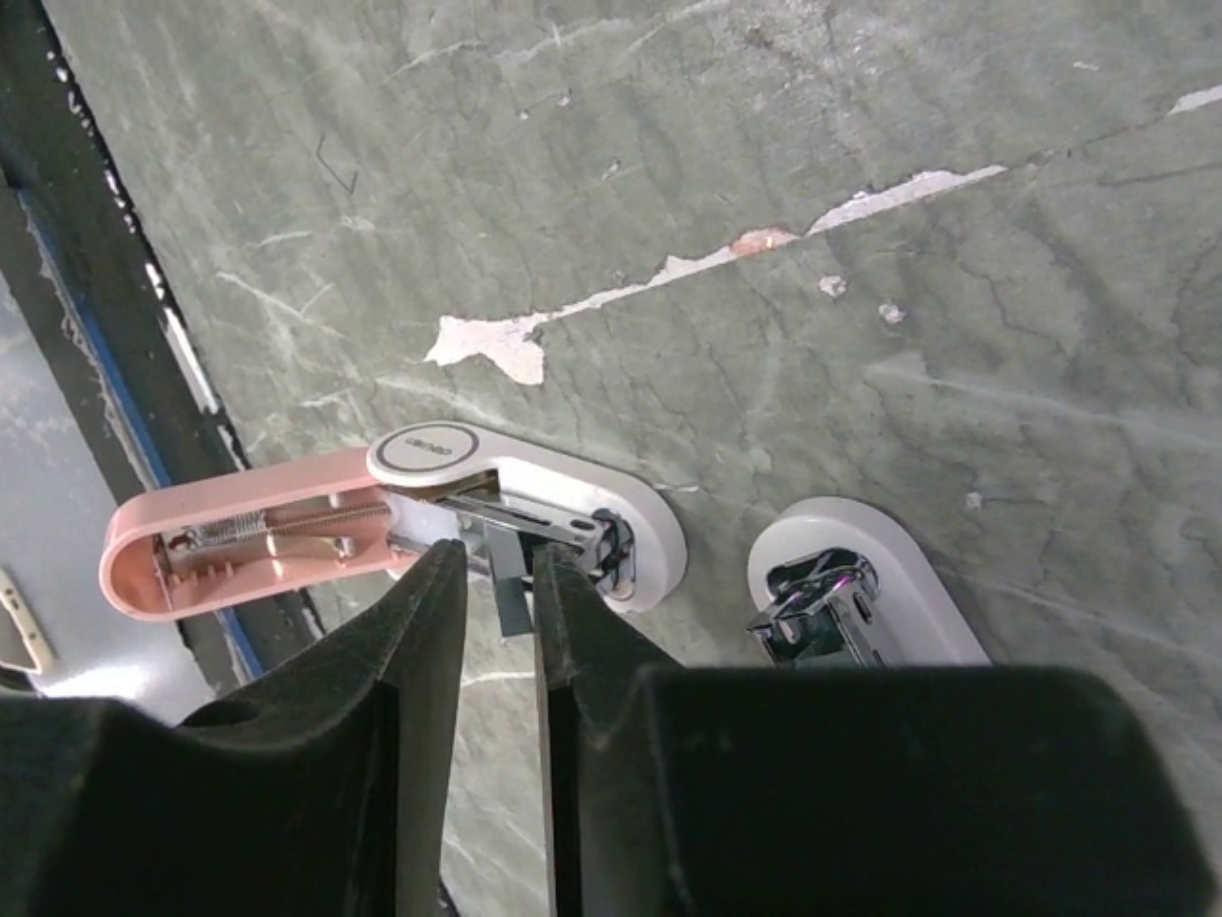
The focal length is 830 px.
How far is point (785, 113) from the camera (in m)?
0.112
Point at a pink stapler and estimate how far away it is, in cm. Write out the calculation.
Location: (228, 539)
Edge pixels: (115, 513), (682, 537)
Apparent size = sqrt((682 - 115)^2 + (537 - 513)^2) = 568 px
True size ≈ 10.9 cm
Distance = focal length * true size / apparent size = 830 * 10.9 / 568 = 15.9 cm
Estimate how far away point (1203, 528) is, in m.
0.099
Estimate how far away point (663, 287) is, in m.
0.135
